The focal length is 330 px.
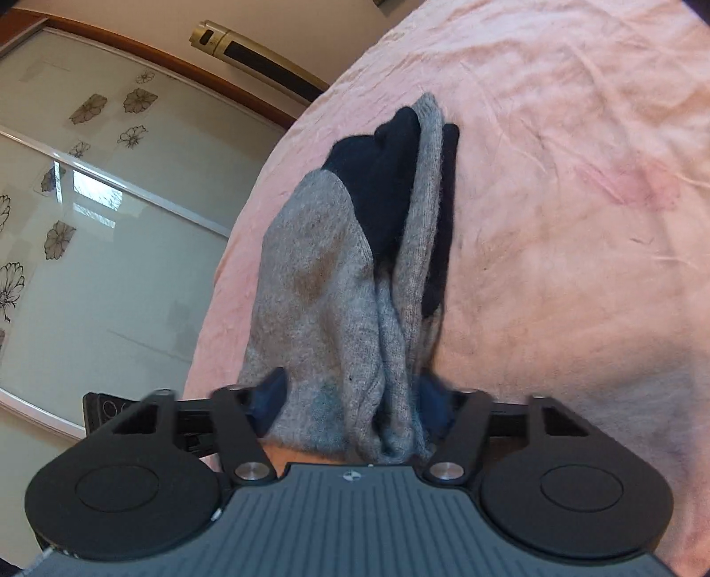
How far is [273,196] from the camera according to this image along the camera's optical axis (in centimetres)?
57.3

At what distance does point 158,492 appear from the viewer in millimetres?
46

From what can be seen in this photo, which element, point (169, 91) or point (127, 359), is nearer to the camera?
point (127, 359)

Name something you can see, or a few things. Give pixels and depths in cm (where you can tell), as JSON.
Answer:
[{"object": "grey sock", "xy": [319, 302]}, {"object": "pink bedsheet", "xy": [577, 223], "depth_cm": 11.3}]

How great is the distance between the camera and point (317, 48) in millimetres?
1104

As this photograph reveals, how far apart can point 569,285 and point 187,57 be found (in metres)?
1.769

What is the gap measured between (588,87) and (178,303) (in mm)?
1028

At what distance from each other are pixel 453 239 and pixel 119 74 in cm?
169.6

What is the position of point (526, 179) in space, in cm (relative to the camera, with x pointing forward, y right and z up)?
(14.3, 8.9, 6.0)

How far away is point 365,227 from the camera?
185 mm

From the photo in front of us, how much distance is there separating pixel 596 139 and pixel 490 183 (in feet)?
0.218

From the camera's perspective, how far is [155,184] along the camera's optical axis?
97.7 cm

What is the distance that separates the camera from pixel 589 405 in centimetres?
8.6

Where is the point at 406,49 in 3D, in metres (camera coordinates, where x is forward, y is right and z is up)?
(0.356, 0.076, 0.339)

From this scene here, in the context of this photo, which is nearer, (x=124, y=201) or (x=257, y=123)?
(x=124, y=201)

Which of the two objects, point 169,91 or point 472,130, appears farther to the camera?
point 169,91

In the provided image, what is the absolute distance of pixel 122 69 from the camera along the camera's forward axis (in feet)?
3.224

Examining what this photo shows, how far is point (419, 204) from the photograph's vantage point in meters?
0.178
